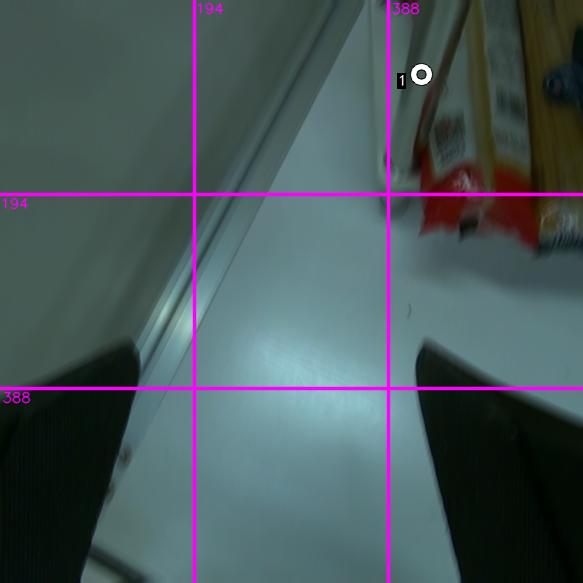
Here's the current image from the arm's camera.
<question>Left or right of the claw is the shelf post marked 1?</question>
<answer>right</answer>
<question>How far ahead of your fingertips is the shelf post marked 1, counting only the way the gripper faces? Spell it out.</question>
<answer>eighteen centimetres</answer>
